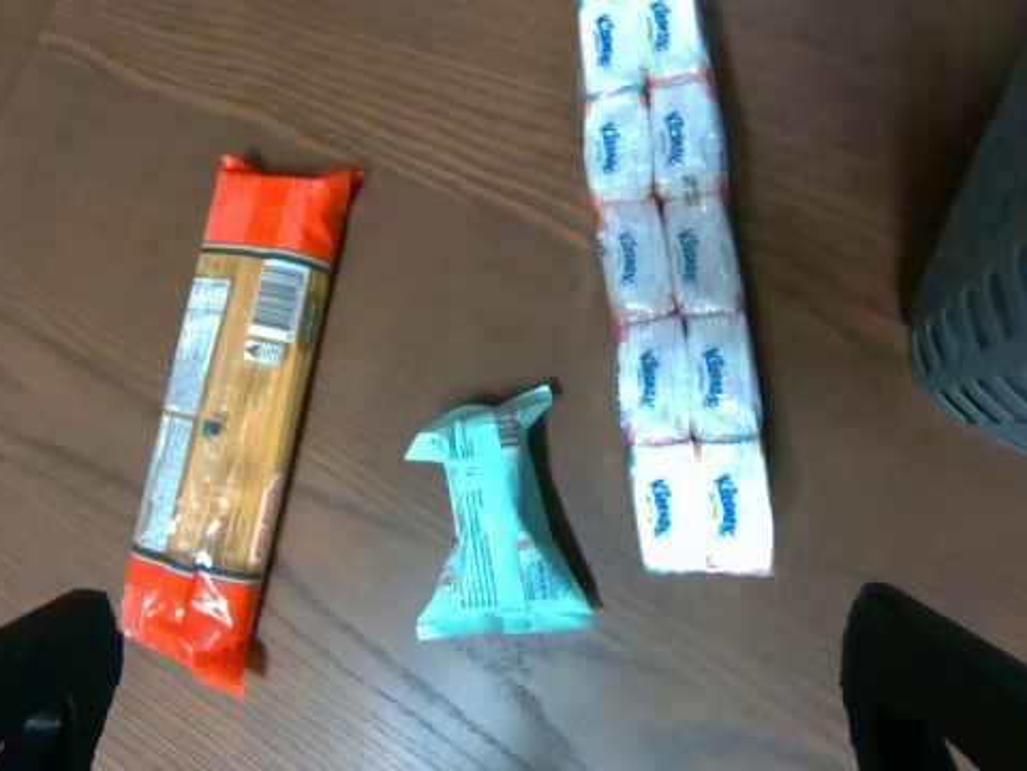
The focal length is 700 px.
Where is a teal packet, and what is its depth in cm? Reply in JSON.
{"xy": [510, 592], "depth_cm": 33.3}
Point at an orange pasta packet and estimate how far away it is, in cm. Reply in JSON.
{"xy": [277, 215], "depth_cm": 39.7}
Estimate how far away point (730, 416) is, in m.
0.281
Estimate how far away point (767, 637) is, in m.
0.331
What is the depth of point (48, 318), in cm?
47.7
